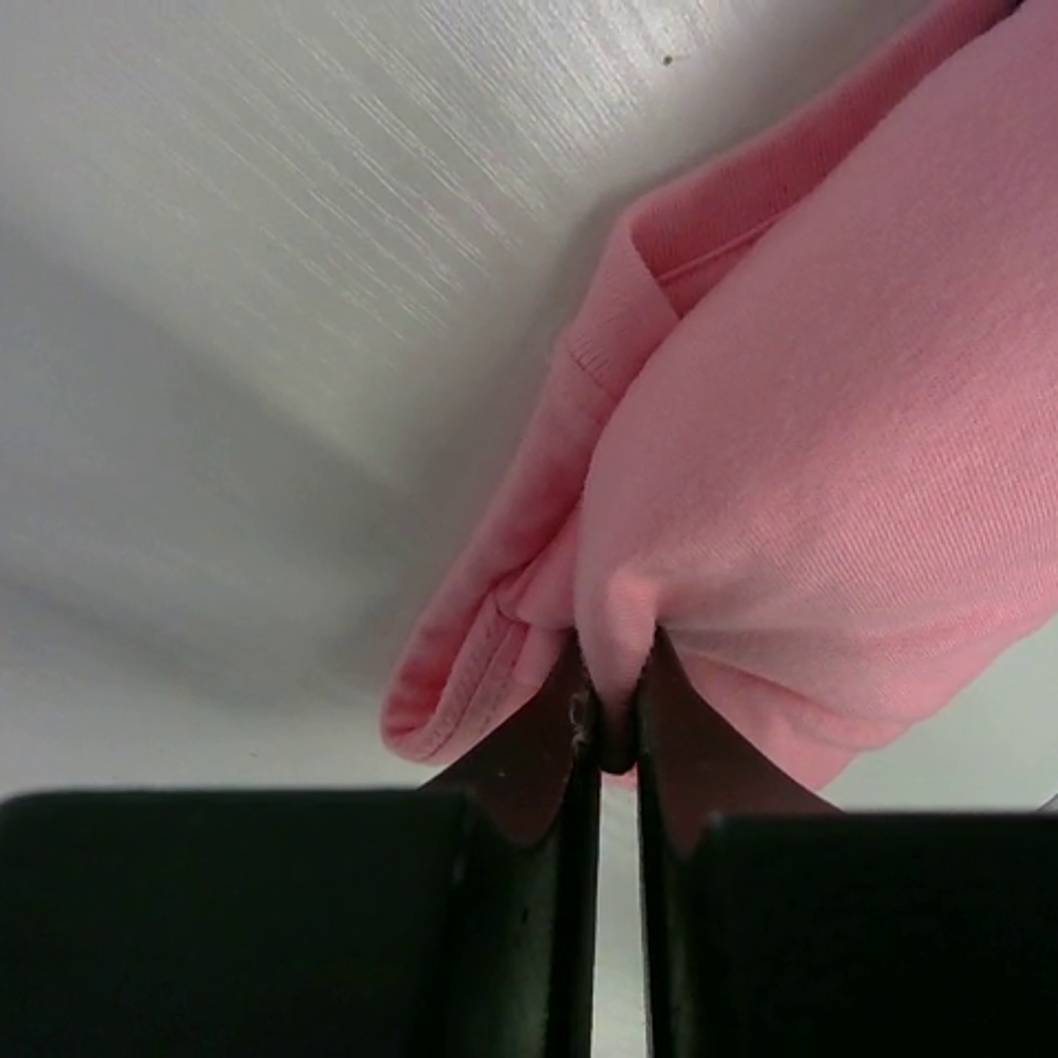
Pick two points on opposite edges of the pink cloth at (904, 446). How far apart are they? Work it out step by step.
True size: about 8.6 cm
Endpoints: (702, 168), (1037, 627)
Apparent size = sqrt((1037 - 702)^2 + (627 - 168)^2) = 568 px
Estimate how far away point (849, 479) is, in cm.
10.9
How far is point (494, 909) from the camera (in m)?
0.05
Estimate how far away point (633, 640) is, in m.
0.12
